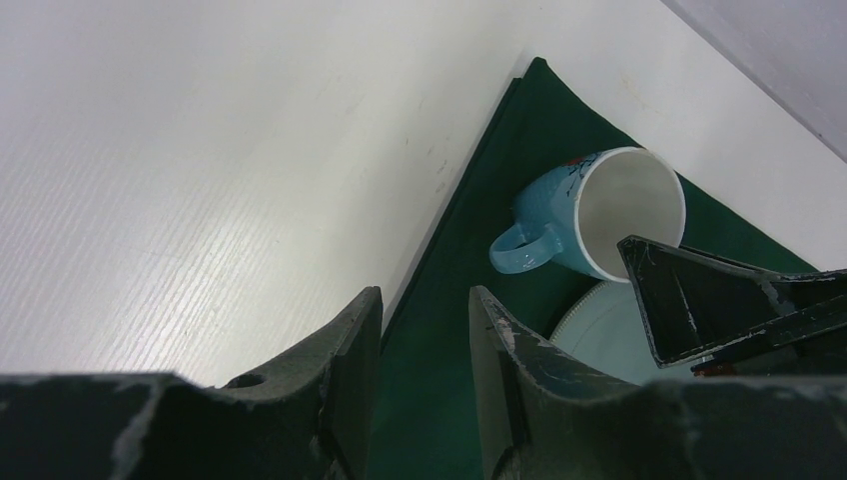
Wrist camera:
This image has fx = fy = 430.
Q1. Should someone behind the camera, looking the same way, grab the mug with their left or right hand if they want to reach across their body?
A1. left

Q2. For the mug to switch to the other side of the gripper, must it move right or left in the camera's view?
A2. left

